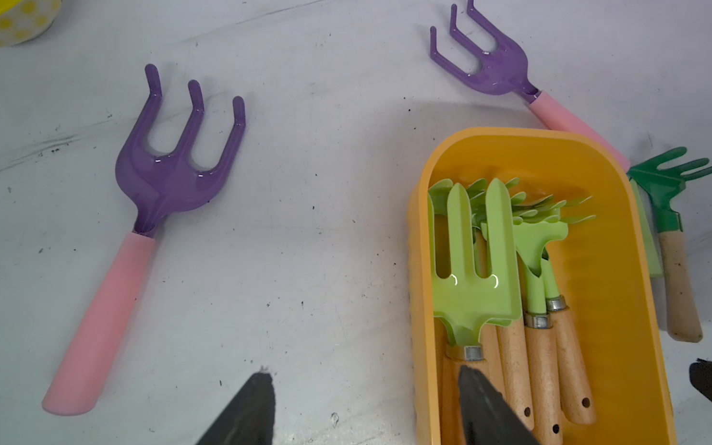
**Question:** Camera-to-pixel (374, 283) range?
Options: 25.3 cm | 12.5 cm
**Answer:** 25.3 cm

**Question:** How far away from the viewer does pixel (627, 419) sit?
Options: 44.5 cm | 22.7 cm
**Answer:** 22.7 cm

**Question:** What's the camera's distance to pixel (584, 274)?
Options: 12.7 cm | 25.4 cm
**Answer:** 25.4 cm

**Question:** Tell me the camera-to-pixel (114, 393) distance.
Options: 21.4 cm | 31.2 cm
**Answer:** 21.4 cm

